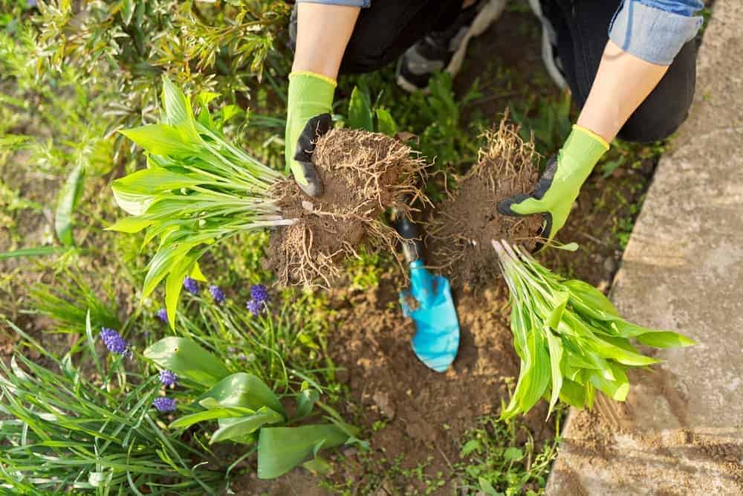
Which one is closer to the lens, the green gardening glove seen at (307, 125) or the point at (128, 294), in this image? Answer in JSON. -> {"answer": "green gardening glove seen at (307, 125)"}
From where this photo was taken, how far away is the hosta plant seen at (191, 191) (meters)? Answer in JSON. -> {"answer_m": 1.40}
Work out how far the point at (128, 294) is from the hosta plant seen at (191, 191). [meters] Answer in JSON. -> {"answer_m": 0.37}
